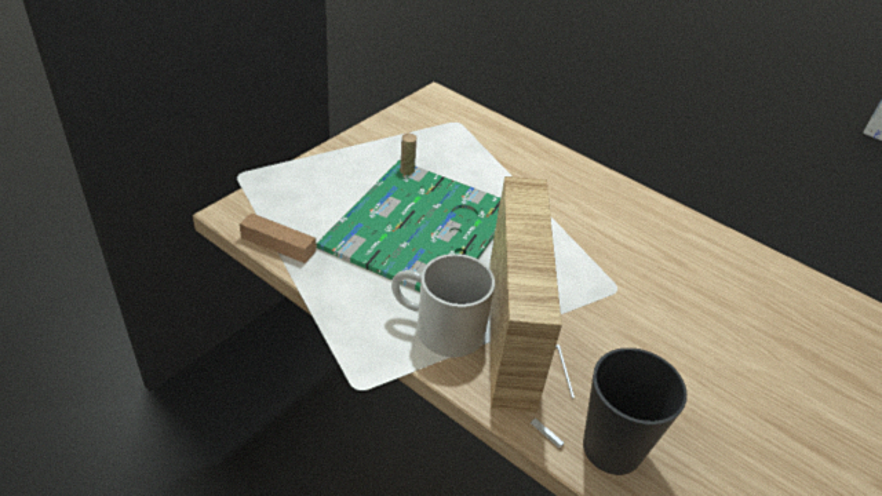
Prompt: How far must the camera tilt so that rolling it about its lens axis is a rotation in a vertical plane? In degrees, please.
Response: 42

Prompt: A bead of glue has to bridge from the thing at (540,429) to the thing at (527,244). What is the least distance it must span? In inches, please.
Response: 0.4

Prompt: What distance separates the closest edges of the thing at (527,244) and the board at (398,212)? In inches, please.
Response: 0.6

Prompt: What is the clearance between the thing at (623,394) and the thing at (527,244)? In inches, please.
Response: 1.6

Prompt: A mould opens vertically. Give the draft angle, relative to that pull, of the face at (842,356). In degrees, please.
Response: 90

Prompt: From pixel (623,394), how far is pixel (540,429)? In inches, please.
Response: 3.6

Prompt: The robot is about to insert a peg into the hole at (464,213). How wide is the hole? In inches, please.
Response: 1.5

